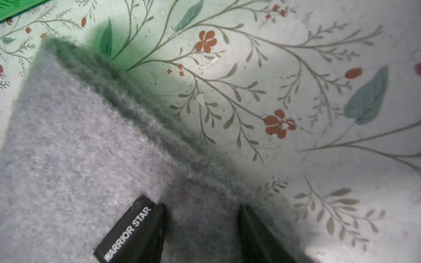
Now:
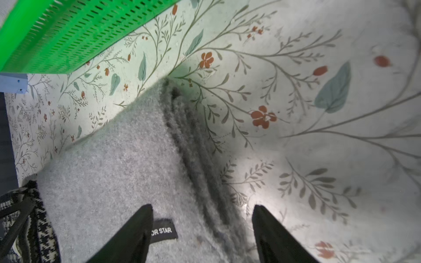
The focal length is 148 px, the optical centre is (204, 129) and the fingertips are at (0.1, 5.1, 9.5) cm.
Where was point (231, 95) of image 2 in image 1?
[238, 92]
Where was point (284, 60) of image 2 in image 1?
[311, 55]
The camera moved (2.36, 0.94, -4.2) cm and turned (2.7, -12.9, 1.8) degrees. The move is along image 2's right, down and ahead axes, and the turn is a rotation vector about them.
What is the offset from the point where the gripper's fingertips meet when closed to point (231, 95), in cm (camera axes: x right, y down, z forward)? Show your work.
Match in image 1: (238, 92)
Lens distortion: small
Without the rotation = (238, 92) rotated by (-2.7, 12.9, -1.8) degrees = (274, 95)
Parallax in x = 274 − 231 = 43 px
Pixels from centre = 274 − 204 = 70 px
Depth = (focal length × move right − pixels from centre × move ahead) / parallax = (148 × 2.36 − 70 × (-4.2)) / 43 = (349.28 − (-294)) / 43 = 643.28 / 43 = 15.0 cm
Right of the camera ≈ 2.7 cm
Down from the camera ≈ -3.2 cm
Offset = (right, down, depth) − fingertips = (2.7, -3.2, 15.0) − (0.1, 5.1, 9.5) = (2.6, -8.3, 5.5) cm
Would the fingertips close on that exact spot? no
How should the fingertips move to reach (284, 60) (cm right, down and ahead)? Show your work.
Match in image 1: (311, 55)
Lens distortion: small
Without the rotation = (311, 55) rotated by (-2.7, 12.9, -1.8) degrees = (366, 44)
Parallax in x = 366 − 284 = 82 px
Pixels from centre = 366 − 204 = 162 px
Depth = (focal length × move right − pixels from centre × move ahead) / parallax = (148 × 2.36 − 162 × (-4.2)) / 82 = (349.28 − (-680.4)) / 82 = 1029.68 / 82 = 12.6 cm
Right of the camera ≈ 6.8 cm
Down from the camera ≈ -5.5 cm
Offset = (right, down, depth) − fingertips = (6.8, -5.5, 12.6) − (0.1, 5.1, 9.5) = (6.7, -10.6, 3.1) cm
Would the fingertips close on that exact spot? no
